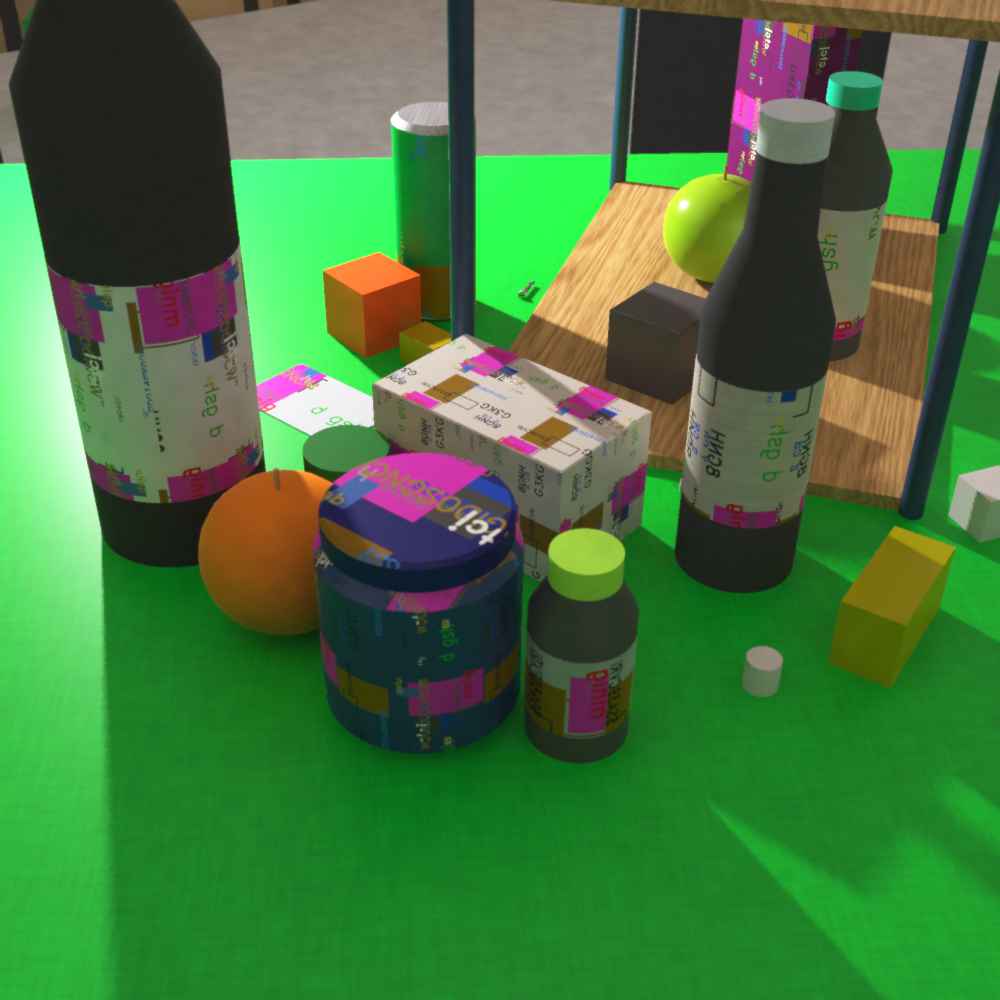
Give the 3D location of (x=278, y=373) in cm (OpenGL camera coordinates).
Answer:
(-13.9, 7.9, -81.5)

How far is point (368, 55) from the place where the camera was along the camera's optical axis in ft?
12.651

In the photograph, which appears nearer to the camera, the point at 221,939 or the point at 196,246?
the point at 221,939

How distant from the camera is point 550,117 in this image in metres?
3.429

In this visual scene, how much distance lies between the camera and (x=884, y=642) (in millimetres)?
578

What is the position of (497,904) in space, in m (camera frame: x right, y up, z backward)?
(-0.001, -0.152, -0.490)

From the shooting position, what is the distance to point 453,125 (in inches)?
25.54

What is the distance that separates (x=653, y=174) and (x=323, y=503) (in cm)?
66.4

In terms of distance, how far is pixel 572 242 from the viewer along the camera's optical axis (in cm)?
98.0

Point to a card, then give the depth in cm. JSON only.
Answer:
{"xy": [313, 401], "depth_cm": 78.6}

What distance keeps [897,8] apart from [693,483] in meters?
0.229

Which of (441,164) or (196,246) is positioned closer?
(196,246)

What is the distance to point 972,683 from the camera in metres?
0.592

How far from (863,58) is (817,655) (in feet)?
7.201

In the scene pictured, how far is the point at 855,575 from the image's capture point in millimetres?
655

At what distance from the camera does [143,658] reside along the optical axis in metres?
0.600

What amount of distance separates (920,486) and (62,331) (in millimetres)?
435

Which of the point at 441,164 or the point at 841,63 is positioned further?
the point at 841,63
